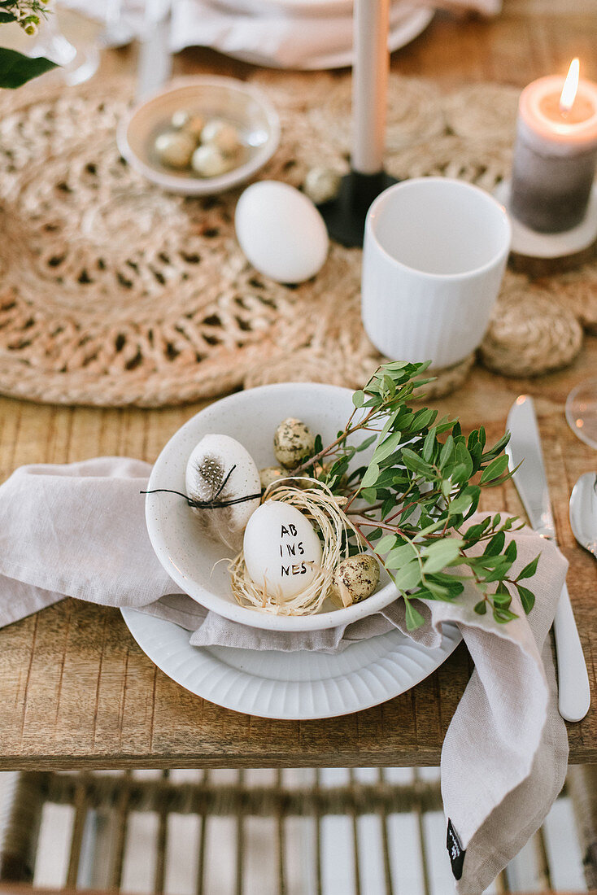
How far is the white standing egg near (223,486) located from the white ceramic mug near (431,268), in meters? Best guess: 0.24 meters.
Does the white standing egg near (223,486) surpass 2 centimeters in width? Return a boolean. true
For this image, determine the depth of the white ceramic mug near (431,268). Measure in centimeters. Estimated at 75 centimeters.
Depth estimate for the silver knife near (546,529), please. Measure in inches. Approximately 27 inches.
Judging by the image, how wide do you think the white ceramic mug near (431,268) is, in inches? Looks like 3 inches.
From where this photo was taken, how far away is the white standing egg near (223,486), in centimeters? Its depth is about 62 centimeters.
